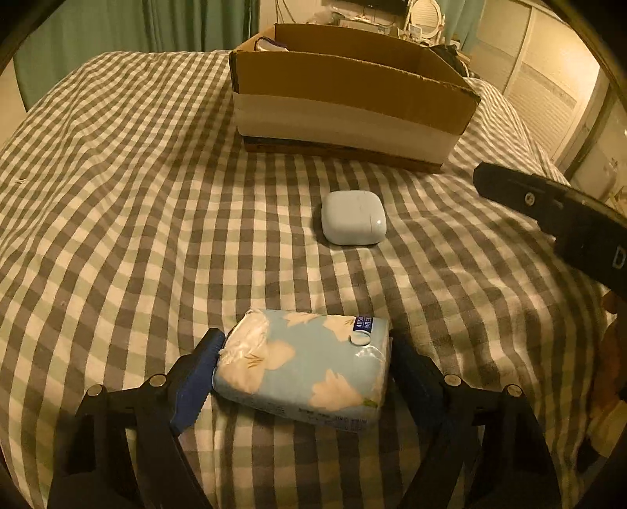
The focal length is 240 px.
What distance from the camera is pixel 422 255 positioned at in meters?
0.150

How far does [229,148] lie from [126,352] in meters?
0.207

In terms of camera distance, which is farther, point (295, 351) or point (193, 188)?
point (193, 188)

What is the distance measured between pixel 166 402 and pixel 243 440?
4.7 centimetres

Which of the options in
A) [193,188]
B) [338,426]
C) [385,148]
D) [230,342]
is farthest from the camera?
[385,148]

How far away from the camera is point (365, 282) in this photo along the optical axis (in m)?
0.148

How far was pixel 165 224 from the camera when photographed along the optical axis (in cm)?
14.8

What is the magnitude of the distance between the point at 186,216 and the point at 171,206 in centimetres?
1.7

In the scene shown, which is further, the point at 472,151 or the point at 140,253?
the point at 472,151

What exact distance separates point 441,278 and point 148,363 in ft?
0.530

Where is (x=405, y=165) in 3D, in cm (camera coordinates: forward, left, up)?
(21.9, -10.5, 10.6)

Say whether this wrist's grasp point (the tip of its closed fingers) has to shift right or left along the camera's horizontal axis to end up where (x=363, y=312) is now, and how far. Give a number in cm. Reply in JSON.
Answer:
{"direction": "right", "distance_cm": 3.4}

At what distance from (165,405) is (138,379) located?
0.103 feet

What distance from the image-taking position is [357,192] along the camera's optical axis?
18.3cm

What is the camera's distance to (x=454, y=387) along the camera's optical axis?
0.065 meters

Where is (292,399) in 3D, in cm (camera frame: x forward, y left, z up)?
(8.0, 0.5, -4.9)

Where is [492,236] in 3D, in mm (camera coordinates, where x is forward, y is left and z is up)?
(129, -130, 22)

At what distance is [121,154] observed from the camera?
167 millimetres

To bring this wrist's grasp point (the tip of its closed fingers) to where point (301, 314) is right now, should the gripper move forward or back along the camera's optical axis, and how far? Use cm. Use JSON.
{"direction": "back", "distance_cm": 2.0}

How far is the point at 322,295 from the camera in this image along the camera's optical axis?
14.8 centimetres

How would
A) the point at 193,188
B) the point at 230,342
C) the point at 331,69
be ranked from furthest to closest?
the point at 193,188 > the point at 331,69 > the point at 230,342

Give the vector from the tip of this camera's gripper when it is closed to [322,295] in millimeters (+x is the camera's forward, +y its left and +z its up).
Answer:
(18, -11, 18)

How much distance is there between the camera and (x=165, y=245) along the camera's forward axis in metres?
0.136

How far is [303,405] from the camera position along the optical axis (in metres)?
0.078

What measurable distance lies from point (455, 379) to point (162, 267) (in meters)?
0.154

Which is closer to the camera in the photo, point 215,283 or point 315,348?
point 315,348

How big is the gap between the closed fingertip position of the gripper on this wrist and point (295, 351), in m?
0.036
